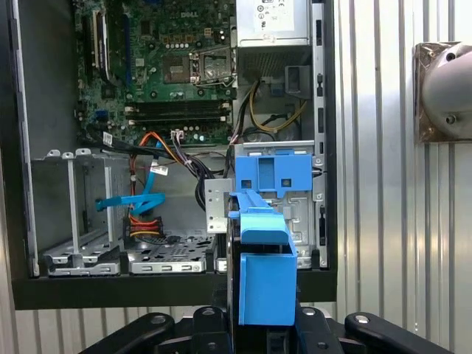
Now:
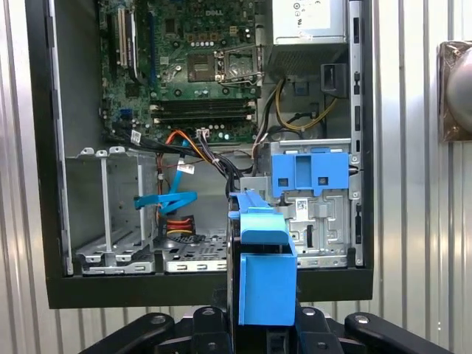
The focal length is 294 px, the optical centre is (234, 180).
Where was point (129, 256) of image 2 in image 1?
[95, 257]
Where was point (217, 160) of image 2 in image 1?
[190, 161]
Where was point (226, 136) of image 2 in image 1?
[201, 138]
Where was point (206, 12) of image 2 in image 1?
[181, 13]
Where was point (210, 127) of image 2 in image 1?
[185, 128]
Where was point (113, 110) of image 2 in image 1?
[90, 111]
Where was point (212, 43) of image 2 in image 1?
[186, 45]
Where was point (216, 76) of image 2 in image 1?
[191, 77]
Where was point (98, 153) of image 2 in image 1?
[64, 155]
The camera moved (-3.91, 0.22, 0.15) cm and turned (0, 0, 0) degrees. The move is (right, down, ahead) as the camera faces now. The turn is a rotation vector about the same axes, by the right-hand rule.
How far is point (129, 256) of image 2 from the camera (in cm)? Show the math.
Same point in image 1: (95, 257)
Lens distortion: small
Corrected for the turn = (95, 257) rotated by (0, 0, 0) degrees = (95, 257)
Disparity in x = 95 - 129 = -34 px
Pixels from centre = 95 - 234 = -139 px
Depth = (focal length * move right - pixels from centre * move ahead) / disparity = (294 * (-3.91) - (-139) * 0.15) / (-34) = (-1149.54 - (-20.85)) / (-34) = -1128.69 / (-34) = 33.2 cm
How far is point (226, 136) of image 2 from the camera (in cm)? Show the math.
Same point in image 1: (201, 138)
Lens distortion: small
Corrected for the turn = (201, 138) rotated by (0, 0, 0) degrees = (201, 138)
Disparity in x = 201 - 226 = -25 px
Pixels from centre = 201 - 234 = -33 px
Depth = (focal length * move right - pixels from centre * move ahead) / disparity = (294 * (-3.91) - (-33) * 0.15) / (-25) = (-1149.54 - (-4.95)) / (-25) = -1144.59 / (-25) = 45.8 cm
